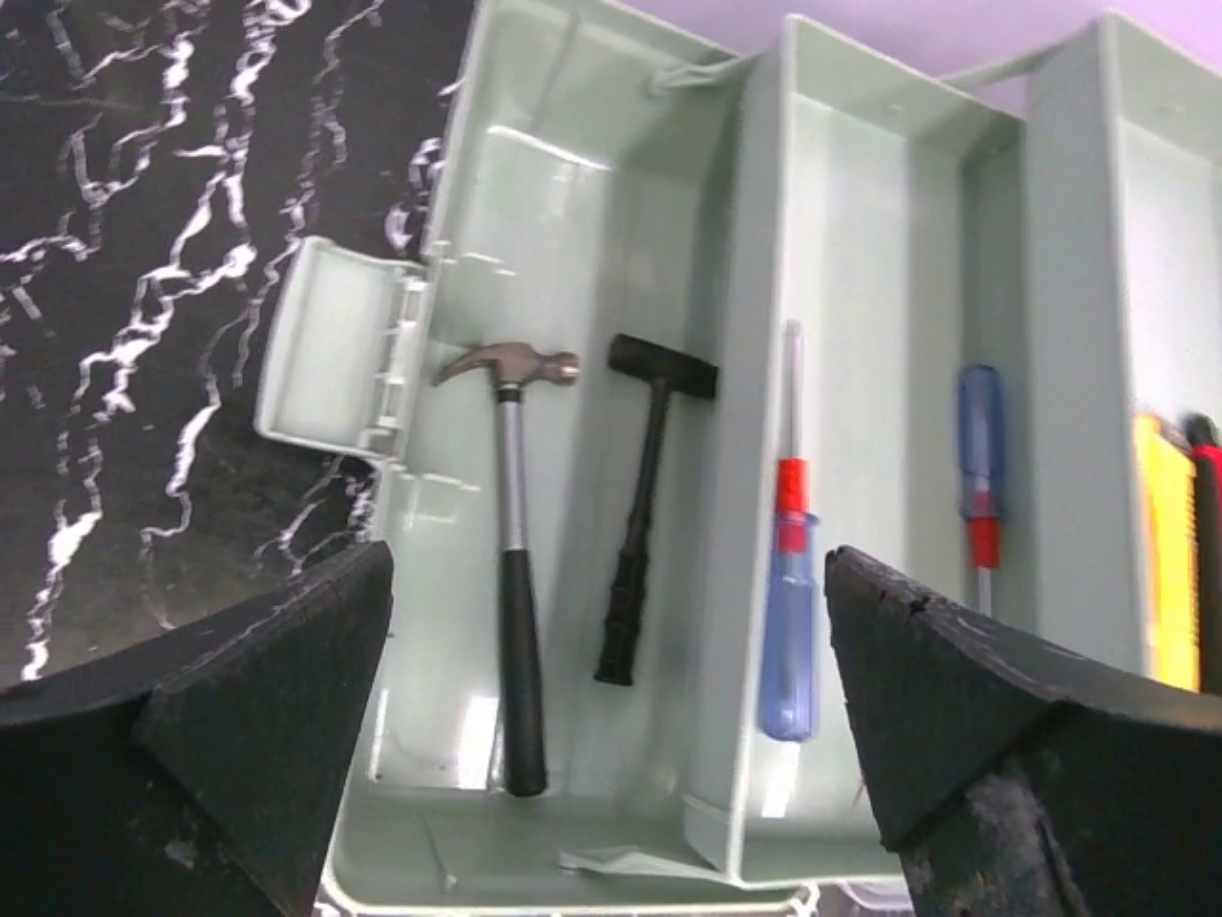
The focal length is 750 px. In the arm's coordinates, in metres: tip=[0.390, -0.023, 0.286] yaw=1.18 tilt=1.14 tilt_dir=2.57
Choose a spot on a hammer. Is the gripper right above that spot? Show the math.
Hammer: pixel (516, 363)
Spot straight below the gripper: (419, 613)
Offset right in the picture ≈ 0.041 m
Offset up in the picture ≈ 0.139 m
Picture right, in the arm's axes = (cos(yaw), sin(yaw)) = (cos(1.18), sin(1.18)) = (0.381, 0.925)
Picture up, in the arm's axes = (-sin(yaw), cos(yaw)) = (-0.925, 0.381)
Move = offset right × picture right + offset up × picture up = 0.041 × (0.381, 0.925) + 0.139 × (-0.925, 0.381) = (-0.113, 0.091) m
Target = tip + move = (0.390, -0.023) + (-0.113, 0.091) = (0.277, 0.068) m
Distance to move = √((-0.113)² + 0.091²) = 0.145 m
Lined up (within 0.02 m)? 0.145 ≥ 0.02, so no
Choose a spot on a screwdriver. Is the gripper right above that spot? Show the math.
Screwdriver: pixel (787, 711)
Spot straight below the gripper: (419, 613)
Offset right in the picture ≈ 0.134 m
Offset up in the picture ≈ -0.041 m
Picture right, in the arm's axes = (cos(yaw), sin(yaw)) = (cos(1.18), sin(1.18)) = (0.381, 0.925)
Picture up, in the arm's axes = (-sin(yaw), cos(yaw)) = (-0.925, 0.381)
Move = offset right × picture right + offset up × picture up = 0.134 × (0.381, 0.925) + (-0.041) × (-0.925, 0.381) = (0.089, 0.108) m
Target = tip + move = (0.390, -0.023) + (0.089, 0.108) = (0.479, 0.085) m
Distance to move = √(0.089² + 0.108²) = 0.140 m
Lined up (within 0.02 m)? 0.140 ≥ 0.02, so no
